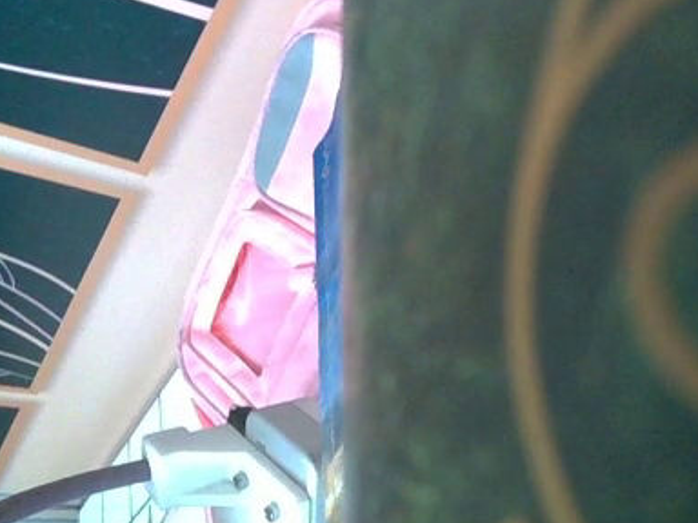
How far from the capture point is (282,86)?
46.8 centimetres

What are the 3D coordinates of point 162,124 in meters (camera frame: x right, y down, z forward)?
(-0.142, -0.104, 0.568)

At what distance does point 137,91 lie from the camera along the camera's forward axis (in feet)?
1.78

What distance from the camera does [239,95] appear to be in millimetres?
554

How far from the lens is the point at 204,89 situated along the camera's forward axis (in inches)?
21.55

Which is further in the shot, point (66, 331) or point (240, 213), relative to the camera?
point (66, 331)

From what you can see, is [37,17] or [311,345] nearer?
[311,345]

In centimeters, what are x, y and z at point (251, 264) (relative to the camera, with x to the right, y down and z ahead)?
(-6.2, 0.2, 46.8)

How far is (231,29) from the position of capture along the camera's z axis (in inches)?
20.21

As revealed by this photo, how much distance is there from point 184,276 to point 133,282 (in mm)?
47

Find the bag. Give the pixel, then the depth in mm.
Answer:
(246,296), 466 mm

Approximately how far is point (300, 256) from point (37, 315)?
0.40 m

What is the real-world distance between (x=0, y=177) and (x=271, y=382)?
1.015 feet

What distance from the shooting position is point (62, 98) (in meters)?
0.54

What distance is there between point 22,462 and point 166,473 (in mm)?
798

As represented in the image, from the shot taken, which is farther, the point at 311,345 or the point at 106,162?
the point at 106,162

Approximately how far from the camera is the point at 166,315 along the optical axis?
740 millimetres

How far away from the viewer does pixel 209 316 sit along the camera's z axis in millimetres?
501
